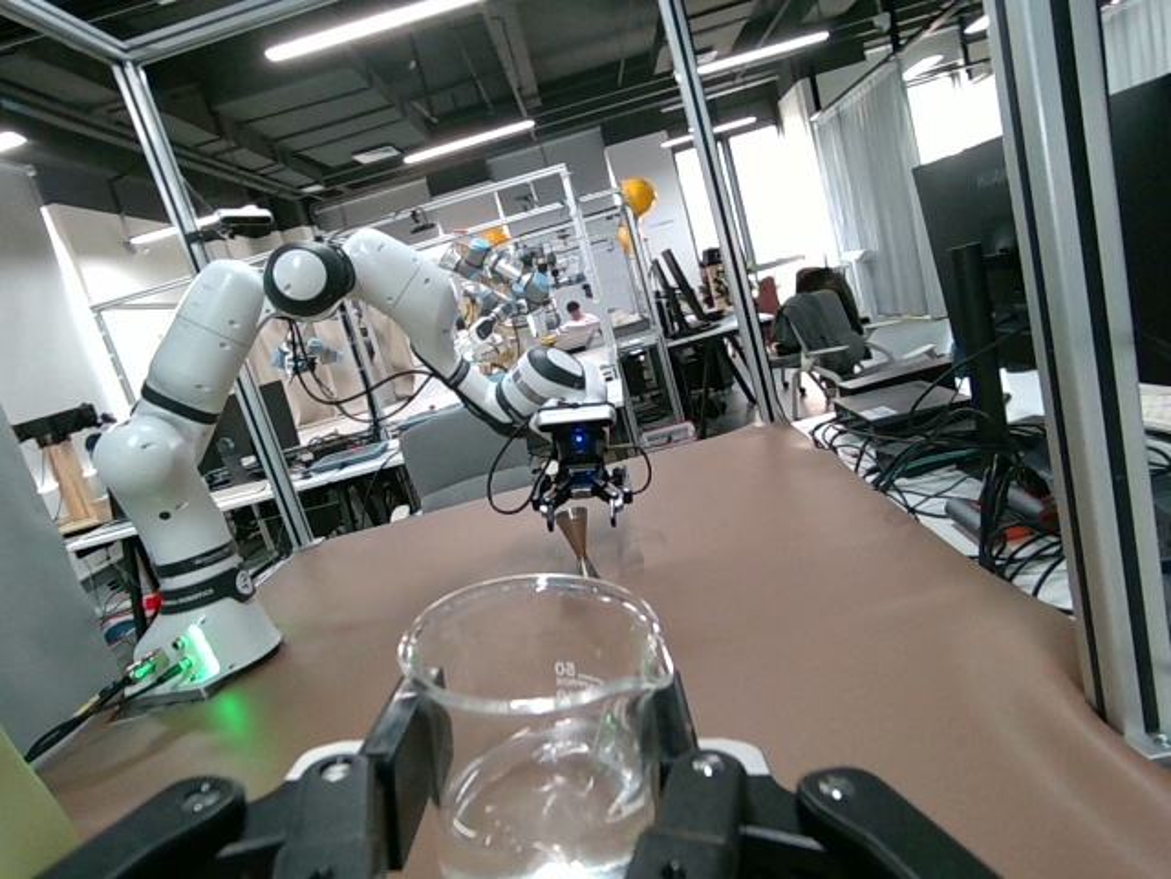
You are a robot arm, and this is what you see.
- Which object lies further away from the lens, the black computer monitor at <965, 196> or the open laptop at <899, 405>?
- The open laptop.
